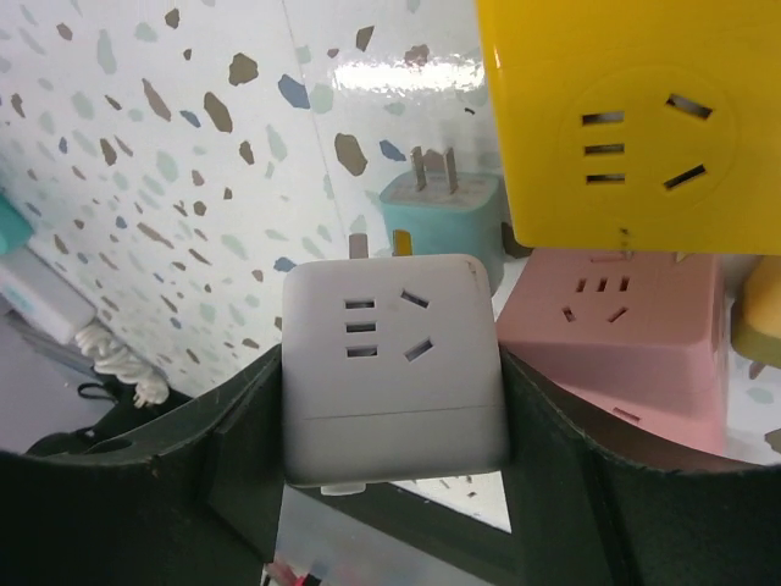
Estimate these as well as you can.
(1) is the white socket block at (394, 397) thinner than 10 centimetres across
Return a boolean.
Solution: true
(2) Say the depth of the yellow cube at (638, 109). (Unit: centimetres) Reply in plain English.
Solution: The distance from the camera to the yellow cube at (638, 109) is 8.2 centimetres.
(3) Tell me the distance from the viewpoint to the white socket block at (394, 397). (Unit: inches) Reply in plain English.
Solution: Along the camera's viewing axis, the white socket block at (394, 397) is 4.6 inches out.
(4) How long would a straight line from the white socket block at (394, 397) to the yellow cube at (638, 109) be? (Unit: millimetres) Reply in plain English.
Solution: The Euclidean distance from the white socket block at (394, 397) to the yellow cube at (638, 109) measures 79 millimetres.
